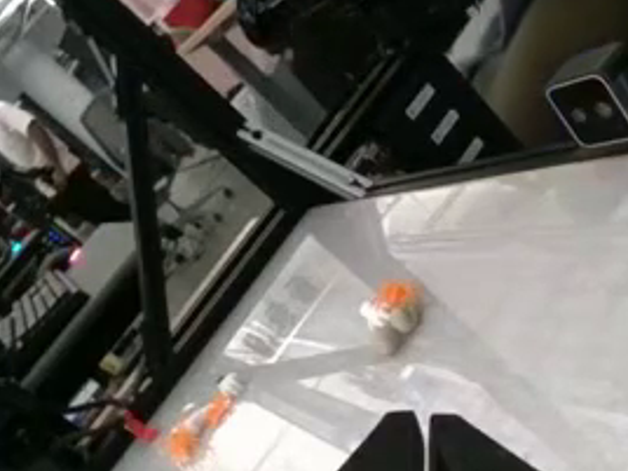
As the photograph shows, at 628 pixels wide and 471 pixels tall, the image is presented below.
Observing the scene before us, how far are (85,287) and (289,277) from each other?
20.75 inches

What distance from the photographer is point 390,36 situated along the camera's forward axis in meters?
0.862

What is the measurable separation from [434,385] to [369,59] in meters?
0.566

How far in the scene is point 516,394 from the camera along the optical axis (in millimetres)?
337

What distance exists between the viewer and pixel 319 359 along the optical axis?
1.717ft

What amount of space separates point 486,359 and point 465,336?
0.031 metres

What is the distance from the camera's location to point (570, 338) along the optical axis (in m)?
0.335

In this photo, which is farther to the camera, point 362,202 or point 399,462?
point 362,202

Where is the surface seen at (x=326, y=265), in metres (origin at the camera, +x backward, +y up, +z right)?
(-0.637, -0.026, 0.011)

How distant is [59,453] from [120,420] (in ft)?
0.210

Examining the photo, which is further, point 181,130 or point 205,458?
point 181,130

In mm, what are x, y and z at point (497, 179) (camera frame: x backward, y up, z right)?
(-506, 37, 123)

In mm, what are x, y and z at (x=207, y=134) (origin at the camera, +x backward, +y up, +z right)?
(-755, 96, -102)

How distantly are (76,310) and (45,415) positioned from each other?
0.354m

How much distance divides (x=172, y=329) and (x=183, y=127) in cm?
20.2

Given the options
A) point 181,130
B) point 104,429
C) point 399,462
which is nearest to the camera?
point 399,462

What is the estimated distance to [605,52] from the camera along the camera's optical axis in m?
0.392

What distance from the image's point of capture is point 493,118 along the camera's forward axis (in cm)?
87.3

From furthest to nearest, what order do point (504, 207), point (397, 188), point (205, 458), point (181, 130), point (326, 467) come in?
point (181, 130) > point (397, 188) > point (205, 458) > point (504, 207) > point (326, 467)

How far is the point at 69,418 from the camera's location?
74.1 cm

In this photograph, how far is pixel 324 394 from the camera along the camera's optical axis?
48.0 cm

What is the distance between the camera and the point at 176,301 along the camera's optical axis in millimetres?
844

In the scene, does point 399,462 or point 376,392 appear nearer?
point 399,462
